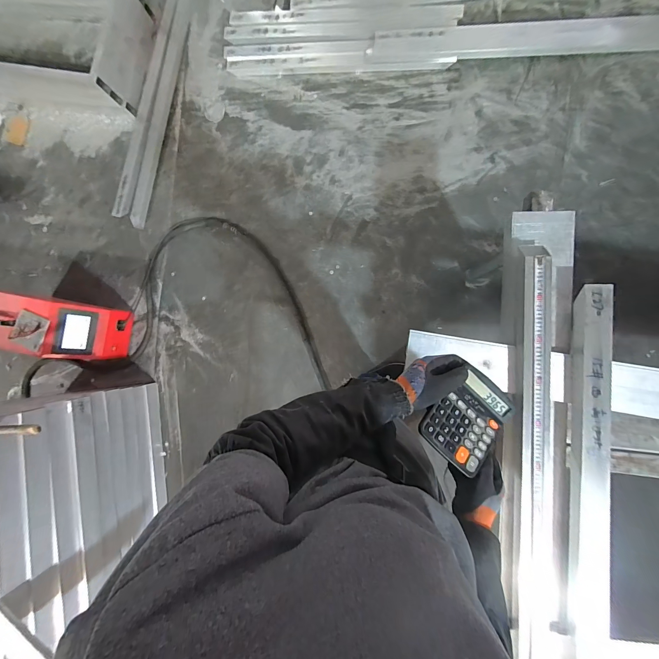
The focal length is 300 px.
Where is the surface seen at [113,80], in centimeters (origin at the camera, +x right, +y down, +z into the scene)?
(-102.2, -117.8, 143.8)

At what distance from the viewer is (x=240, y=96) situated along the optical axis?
5.111 feet

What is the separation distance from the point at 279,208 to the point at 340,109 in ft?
1.905

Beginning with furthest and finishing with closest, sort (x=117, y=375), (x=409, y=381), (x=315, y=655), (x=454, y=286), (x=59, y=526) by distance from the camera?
(x=117, y=375)
(x=454, y=286)
(x=59, y=526)
(x=409, y=381)
(x=315, y=655)

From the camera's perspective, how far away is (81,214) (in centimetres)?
163.3

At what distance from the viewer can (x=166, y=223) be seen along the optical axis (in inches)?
61.89

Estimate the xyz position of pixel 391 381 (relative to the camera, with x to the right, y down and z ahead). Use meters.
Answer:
(0.103, 0.086, 0.503)

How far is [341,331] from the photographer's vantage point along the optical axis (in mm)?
1502

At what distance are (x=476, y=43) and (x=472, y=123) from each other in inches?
14.90

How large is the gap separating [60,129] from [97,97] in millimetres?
266

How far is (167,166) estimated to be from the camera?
1.567 m

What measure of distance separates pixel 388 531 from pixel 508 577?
2.530ft

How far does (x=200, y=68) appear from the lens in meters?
1.557

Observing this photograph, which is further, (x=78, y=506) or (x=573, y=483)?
(x=78, y=506)

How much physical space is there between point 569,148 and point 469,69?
62.6 cm

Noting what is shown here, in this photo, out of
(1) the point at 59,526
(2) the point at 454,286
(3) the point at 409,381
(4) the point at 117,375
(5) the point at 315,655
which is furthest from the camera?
(4) the point at 117,375

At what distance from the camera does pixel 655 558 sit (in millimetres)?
1325

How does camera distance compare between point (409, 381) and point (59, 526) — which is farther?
point (59, 526)

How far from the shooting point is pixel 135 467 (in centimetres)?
138.8

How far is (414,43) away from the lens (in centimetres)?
141.4

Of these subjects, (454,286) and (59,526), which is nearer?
(59,526)

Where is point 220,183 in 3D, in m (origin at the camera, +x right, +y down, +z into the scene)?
(-0.563, -0.751, 1.561)

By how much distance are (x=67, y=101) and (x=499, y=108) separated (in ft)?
7.329
